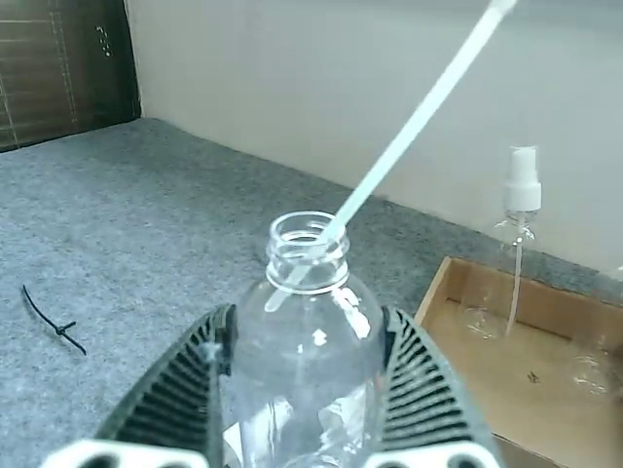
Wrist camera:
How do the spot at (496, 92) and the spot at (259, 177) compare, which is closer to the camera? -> spot at (496, 92)
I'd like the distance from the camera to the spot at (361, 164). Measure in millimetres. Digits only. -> 541
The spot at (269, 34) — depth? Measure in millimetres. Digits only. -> 545
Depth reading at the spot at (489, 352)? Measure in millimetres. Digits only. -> 327
